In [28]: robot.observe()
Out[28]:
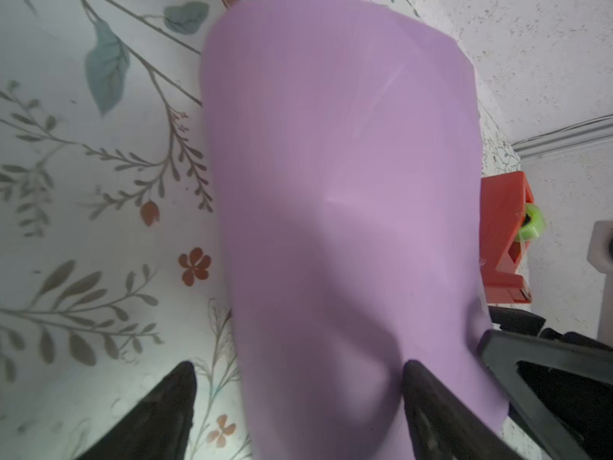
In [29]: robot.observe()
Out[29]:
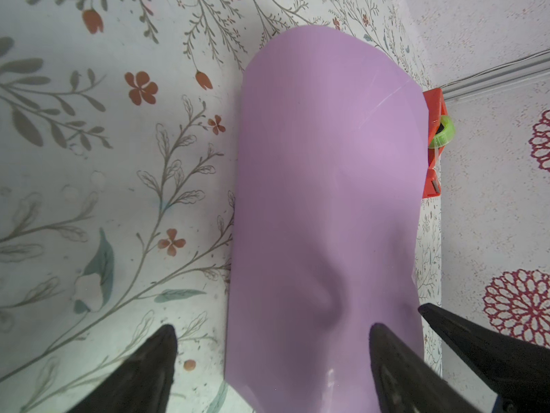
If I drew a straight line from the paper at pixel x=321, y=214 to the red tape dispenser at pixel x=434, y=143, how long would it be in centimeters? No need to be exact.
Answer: 31
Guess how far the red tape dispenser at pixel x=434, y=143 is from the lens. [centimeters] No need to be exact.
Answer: 33
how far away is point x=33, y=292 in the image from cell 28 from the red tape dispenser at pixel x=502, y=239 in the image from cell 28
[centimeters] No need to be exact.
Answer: 39
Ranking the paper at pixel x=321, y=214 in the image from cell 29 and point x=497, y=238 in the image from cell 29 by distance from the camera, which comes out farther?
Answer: point x=497, y=238 in the image from cell 29
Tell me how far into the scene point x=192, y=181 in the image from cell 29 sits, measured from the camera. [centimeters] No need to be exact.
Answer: 14
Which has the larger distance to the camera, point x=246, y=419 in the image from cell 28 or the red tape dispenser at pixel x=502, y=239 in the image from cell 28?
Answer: red tape dispenser at pixel x=502, y=239 in the image from cell 28
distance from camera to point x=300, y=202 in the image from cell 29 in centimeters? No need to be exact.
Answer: 11
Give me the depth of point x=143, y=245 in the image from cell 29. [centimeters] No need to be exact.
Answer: 12
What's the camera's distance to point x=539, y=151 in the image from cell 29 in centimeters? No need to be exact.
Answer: 54
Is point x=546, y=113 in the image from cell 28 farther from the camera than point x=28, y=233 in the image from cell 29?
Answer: yes
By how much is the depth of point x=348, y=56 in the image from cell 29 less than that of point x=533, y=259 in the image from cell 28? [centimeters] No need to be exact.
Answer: 51
